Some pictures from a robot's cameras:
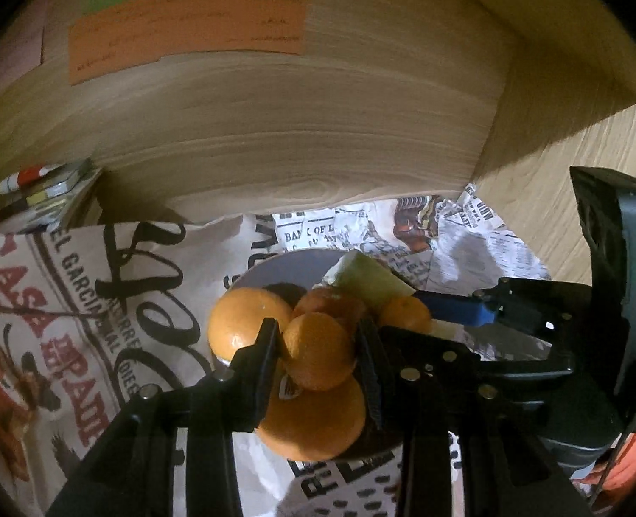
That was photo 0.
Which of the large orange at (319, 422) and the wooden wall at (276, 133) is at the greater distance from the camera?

the wooden wall

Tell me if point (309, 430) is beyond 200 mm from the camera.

no

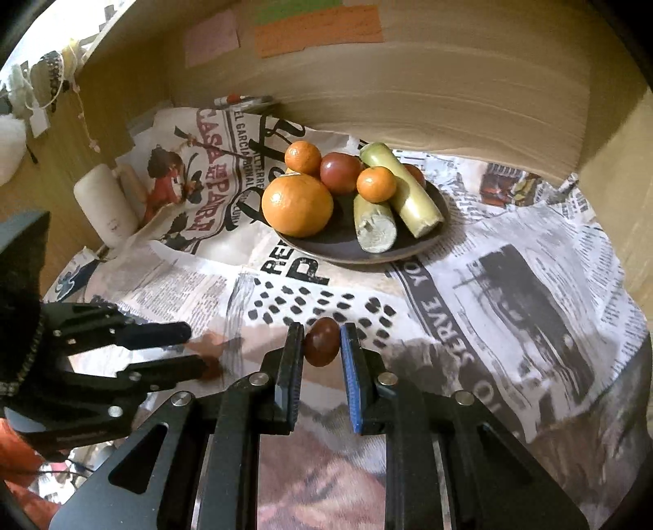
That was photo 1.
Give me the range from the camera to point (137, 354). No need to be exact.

around 177 mm

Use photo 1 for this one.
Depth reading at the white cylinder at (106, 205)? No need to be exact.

around 304 mm

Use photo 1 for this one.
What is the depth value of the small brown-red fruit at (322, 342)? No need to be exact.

around 115 mm

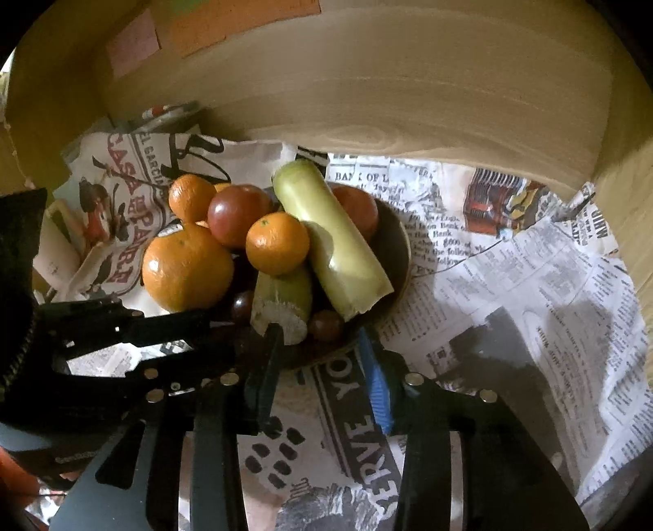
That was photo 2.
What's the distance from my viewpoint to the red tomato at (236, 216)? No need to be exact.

around 147 mm

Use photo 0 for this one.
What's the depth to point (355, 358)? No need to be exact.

around 112 mm

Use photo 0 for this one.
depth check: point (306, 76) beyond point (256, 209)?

no

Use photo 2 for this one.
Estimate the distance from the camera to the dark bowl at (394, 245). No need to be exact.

around 183 mm

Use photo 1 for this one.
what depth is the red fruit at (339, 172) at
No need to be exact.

around 224 mm

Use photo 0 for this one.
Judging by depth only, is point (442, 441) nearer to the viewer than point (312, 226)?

yes

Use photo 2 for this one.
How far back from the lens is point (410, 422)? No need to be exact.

around 61 mm

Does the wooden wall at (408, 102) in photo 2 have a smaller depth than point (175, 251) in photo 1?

yes

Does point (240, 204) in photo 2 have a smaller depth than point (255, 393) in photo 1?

no

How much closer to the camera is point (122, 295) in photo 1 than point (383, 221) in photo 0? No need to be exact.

112 mm

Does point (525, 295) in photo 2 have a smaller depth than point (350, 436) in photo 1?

no

